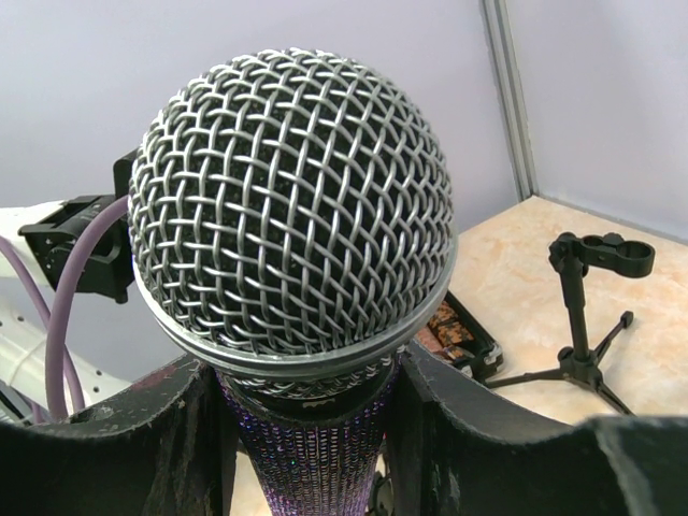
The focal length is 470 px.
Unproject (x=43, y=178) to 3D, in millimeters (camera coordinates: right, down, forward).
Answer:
(-448, -118, 671)

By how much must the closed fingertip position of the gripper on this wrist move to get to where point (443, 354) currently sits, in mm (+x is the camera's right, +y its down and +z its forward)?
(131, 97, 429)

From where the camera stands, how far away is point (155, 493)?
0.063 m

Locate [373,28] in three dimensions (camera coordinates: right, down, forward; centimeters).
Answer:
(4.8, -37.7, 76.4)

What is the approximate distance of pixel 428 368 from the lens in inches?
3.96

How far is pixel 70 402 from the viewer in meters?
0.473

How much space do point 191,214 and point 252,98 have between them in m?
0.019

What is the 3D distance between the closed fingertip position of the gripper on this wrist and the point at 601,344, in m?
0.485

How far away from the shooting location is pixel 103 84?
0.658 meters

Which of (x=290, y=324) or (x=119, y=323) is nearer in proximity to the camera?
(x=290, y=324)

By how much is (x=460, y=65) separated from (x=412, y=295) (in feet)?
2.824

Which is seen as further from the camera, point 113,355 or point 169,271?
point 113,355

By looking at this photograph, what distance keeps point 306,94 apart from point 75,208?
37.6 cm

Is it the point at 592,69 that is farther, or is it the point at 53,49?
the point at 592,69

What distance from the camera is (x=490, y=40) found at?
828 millimetres

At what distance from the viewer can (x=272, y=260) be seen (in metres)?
0.066

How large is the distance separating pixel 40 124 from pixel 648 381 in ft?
2.743

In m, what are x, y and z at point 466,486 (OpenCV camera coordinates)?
(0.016, 0.031, 0.063)

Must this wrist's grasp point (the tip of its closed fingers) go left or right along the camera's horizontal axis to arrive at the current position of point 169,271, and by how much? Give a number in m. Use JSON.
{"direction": "left", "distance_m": 0.017}

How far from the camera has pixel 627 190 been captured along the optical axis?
74.4 cm

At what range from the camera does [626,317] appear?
56.0 cm

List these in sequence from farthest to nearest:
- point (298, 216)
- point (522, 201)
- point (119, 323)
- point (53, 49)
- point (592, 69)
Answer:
point (522, 201) → point (119, 323) → point (592, 69) → point (53, 49) → point (298, 216)

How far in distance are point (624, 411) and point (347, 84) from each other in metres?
0.510

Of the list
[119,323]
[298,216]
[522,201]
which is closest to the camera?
[298,216]

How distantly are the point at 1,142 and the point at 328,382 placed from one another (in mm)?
761

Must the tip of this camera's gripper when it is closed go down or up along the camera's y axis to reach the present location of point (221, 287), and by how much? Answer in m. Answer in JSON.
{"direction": "up", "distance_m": 0.017}

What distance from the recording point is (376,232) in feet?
0.224
